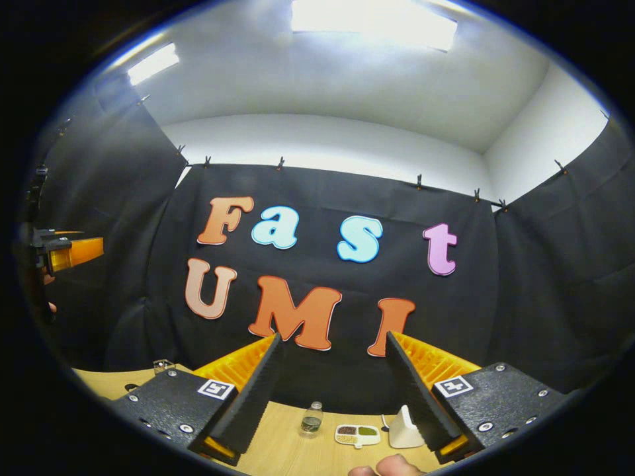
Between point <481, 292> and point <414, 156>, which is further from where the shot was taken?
Point <414, 156>.
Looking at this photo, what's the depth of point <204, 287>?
68.7 cm.
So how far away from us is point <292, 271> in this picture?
67.9 cm.
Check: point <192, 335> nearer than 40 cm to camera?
No.
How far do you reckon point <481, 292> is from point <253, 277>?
86.0 cm.
